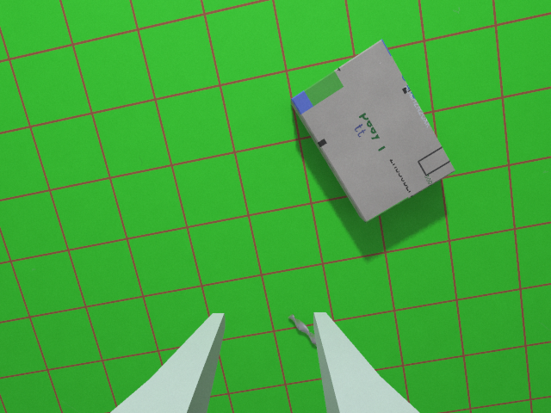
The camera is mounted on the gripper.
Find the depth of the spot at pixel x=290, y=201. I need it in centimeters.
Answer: about 24.3 centimeters
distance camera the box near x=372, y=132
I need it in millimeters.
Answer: about 211 millimeters
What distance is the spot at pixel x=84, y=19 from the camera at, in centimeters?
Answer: about 22.7 centimeters
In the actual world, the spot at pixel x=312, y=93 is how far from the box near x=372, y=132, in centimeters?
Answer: about 4.1 centimeters
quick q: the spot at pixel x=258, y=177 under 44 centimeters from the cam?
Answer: yes
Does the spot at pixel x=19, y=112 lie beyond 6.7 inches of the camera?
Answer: yes
